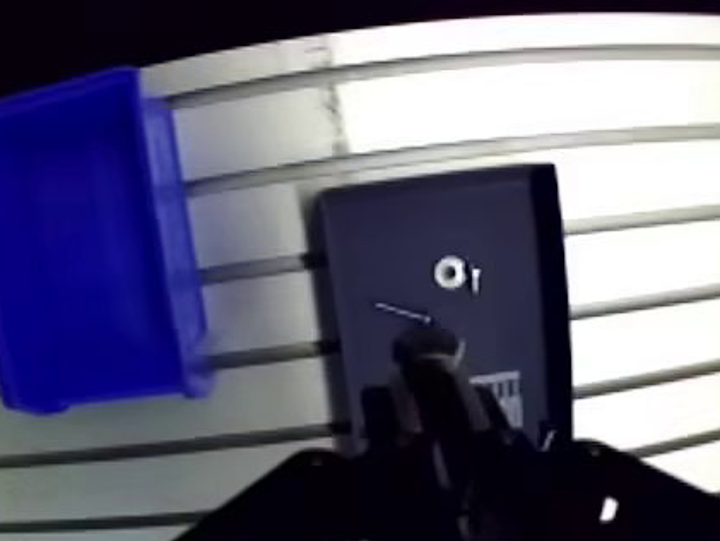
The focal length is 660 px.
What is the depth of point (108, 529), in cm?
40.6
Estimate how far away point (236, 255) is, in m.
0.363
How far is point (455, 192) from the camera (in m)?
0.345
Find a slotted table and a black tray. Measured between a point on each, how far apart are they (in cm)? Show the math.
Slotted table: pixel (690, 187), depth ≈ 34.3 cm
Black tray: pixel (519, 206), depth ≈ 34.6 cm
Offset across the image ≈ 11.7 cm
Depth offset = 34.6 - 34.3 = 0.3 cm
Straight-line distance = √(offset across the image² + depth offset²) = √(11.7² + 0.3²) = 11.7 cm
